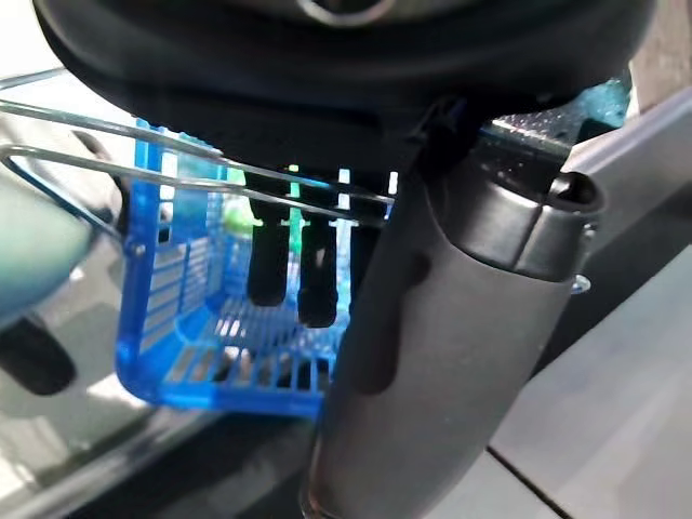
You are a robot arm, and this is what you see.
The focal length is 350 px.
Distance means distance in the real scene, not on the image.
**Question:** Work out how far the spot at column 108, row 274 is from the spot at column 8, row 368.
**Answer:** approximately 18.2 cm

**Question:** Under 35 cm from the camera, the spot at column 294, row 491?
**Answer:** no

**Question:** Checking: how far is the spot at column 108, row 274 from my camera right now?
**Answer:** approximately 53.1 cm

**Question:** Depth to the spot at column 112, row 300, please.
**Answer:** approximately 53.9 cm

